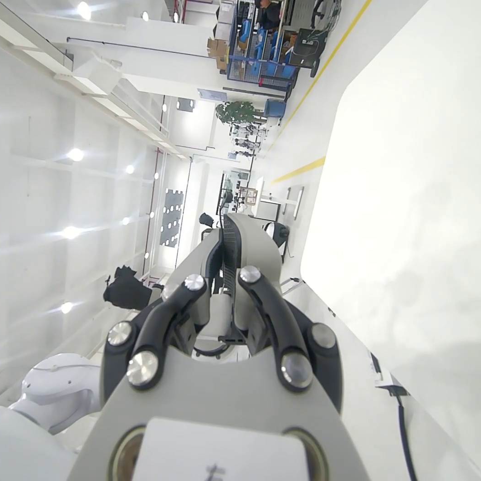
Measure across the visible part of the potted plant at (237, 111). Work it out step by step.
Actual size: about 103.1 cm
Edge pixels: (215, 113), (257, 111)
Size in pixels = sqrt((257 - 215)^2 + (113 - 111)^2) = 42 px
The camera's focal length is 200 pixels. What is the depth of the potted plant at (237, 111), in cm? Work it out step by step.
Distance = focal length * actual size / size in pixels = 200 * 103.1 / 42 = 491.0 cm
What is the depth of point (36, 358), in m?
4.26
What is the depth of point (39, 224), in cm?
404.8
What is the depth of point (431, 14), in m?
0.32
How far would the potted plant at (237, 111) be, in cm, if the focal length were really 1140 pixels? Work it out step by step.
Distance = focal length * actual size / size in pixels = 1140 * 103.1 / 42 = 2798.4 cm
